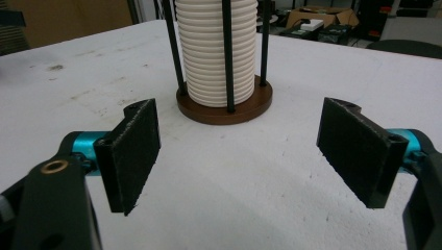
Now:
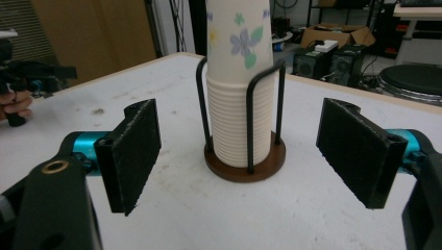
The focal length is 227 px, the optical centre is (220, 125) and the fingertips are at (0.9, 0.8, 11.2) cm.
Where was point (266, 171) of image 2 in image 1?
[249, 111]
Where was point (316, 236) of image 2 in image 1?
[311, 173]
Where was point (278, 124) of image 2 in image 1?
[263, 68]
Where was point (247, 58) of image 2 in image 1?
out of view
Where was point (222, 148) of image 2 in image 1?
[198, 91]
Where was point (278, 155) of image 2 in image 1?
[264, 96]
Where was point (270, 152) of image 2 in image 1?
[254, 93]
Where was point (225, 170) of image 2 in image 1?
[201, 111]
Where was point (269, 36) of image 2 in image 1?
out of view
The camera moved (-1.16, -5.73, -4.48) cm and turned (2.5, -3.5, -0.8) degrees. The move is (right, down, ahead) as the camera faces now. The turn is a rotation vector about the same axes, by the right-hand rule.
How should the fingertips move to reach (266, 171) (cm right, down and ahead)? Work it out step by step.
Match in image 1: (249, 111)
Lens distortion: small
With the camera's turn undone = (249, 111) rotated by (-2.5, 3.5, 0.8) degrees = (263, 121)
Disparity in y = 121 - 171 = -50 px
Pixels from centre = 121 - 125 = -4 px
Depth = (focal length * move down - pixels from centre * move ahead) / disparity = (227 * (-5.73) - (-4) * (-4.48)) / (-50) = (-1300.71 - 17.92) / (-50) = -1318.63 / (-50) = 26.4 cm
Right of the camera = (x - centre x) * depth / focal length = (266 - 220) * 26.4 / 227 = 5.3 cm
Down from the camera = (y - centre y) * depth / focal length = (171 - 125) * 26.4 / 227 = 5.3 cm
Offset = (right, down, depth) - fingertips = (5.3, 5.3, 26.4) - (0.9, 0.8, 11.2) = (4.4, 4.5, 15.2) cm
Would the fingertips close on that exact spot? no
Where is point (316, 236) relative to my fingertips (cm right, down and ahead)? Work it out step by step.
Match in image 1: (311, 173)
Lens distortion: small
With the camera's turn undone = (311, 173) rotated by (-2.5, 3.5, 0.8) degrees = (328, 186)
Disparity in y = 186 - 236 = -50 px
Pixels from centre = 186 - 125 = 61 px
Depth = (focal length * move down - pixels from centre * move ahead) / disparity = (227 * (-5.73) - 61 * (-4.48)) / (-50) = (-1300.71 - (-273.28)) / (-50) = -1027.43 / (-50) = 20.5 cm
Right of the camera ~ 8.8 cm
Down from the camera ~ 10.2 cm
Offset = (right, down, depth) - fingertips = (8.8, 10.2, 20.5) - (0.9, 0.8, 11.2) = (7.9, 9.4, 9.3) cm
Would the fingertips close on that exact spot? no
